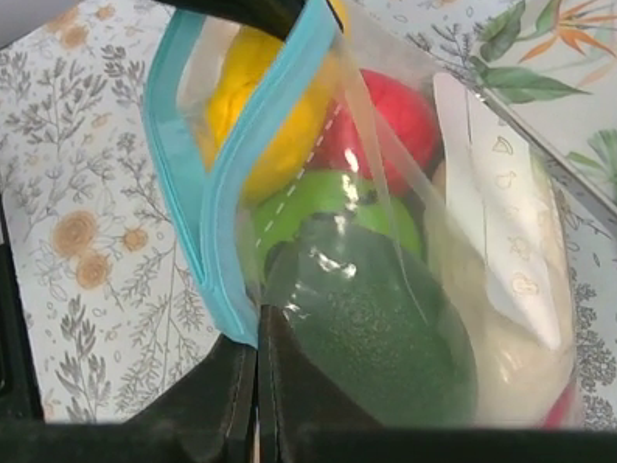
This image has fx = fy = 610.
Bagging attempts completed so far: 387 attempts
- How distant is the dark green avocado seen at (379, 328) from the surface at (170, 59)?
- 12.1 cm
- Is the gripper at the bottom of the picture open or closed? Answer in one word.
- closed
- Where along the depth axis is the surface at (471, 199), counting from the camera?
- 23.0 cm
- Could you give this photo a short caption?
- Colorful produce-like items in a clear bag
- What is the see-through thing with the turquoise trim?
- a clear bag
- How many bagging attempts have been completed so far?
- 387 attempts
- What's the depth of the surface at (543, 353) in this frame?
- 20.5 cm
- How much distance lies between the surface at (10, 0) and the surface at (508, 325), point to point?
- 61.4 cm
